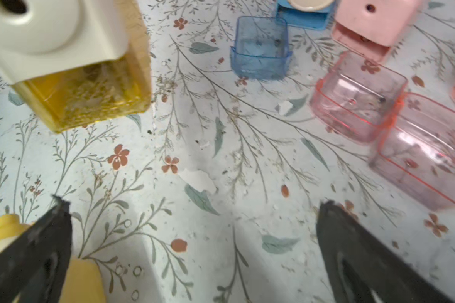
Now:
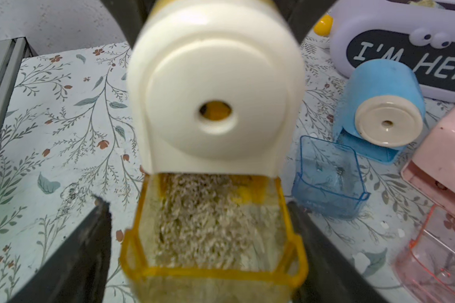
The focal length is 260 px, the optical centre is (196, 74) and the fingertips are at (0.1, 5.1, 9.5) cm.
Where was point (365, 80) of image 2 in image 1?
out of view
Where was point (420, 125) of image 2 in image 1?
out of view
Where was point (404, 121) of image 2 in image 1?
out of view
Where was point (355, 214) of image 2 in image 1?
[284, 73]
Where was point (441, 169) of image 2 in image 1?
[355, 19]
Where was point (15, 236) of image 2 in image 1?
out of view
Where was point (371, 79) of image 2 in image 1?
out of view
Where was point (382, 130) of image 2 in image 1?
out of view
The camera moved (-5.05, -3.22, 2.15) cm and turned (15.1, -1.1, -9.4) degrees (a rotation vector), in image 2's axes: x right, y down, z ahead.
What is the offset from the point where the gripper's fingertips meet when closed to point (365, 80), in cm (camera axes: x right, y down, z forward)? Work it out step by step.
In image 1: out of view, so can't triangulate
Estimated depth ≈ 24.7 cm
Right of the camera = (x − centre x) × depth / focal length = (365 − 196) × 24.7 / 260 = 16.1 cm
Down from the camera = (y − centre y) × depth / focal length = (80 − 74) × 24.7 / 260 = 0.6 cm
Offset = (right, down, depth) − fingertips = (16.1, 0.6, 24.7) − (0.1, 5.1, 9.5) = (16.0, -4.5, 15.2) cm
Would the fingertips close on that exact spot? no
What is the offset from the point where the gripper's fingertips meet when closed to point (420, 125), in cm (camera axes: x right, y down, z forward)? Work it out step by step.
In image 1: out of view, so can't triangulate
Estimated depth ≈ 21.4 cm
Right of the camera ≈ 18.6 cm
Down from the camera ≈ 4.0 cm
Offset = (right, down, depth) − fingertips = (18.6, 4.0, 21.4) − (0.1, 5.1, 9.5) = (18.5, -1.1, 11.9) cm
Would the fingertips close on that exact spot? no
